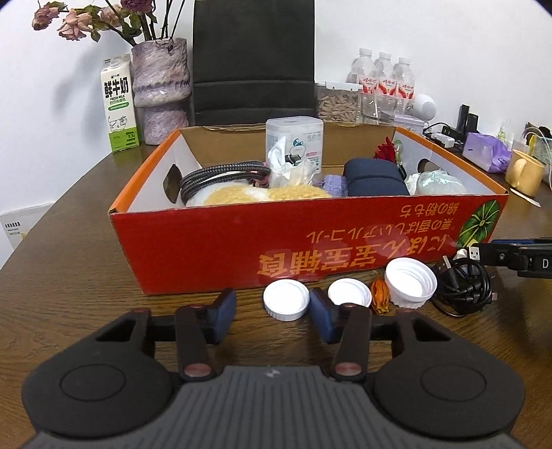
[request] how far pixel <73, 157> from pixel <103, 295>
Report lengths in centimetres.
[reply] 69.5
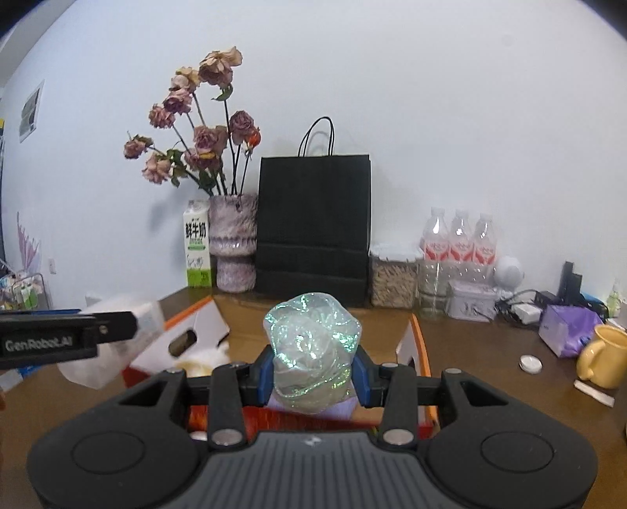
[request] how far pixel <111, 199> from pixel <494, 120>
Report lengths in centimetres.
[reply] 129.3
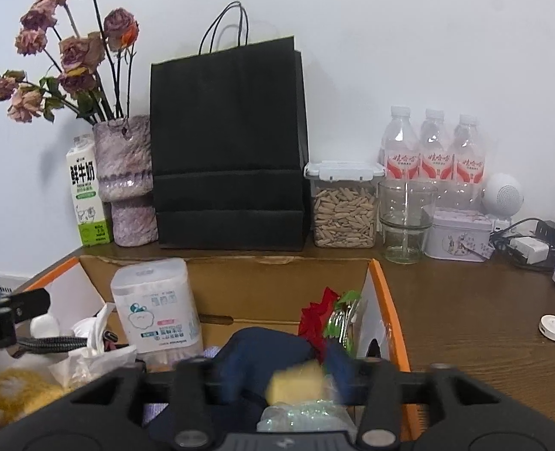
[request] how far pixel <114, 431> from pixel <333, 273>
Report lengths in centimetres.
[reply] 24.7
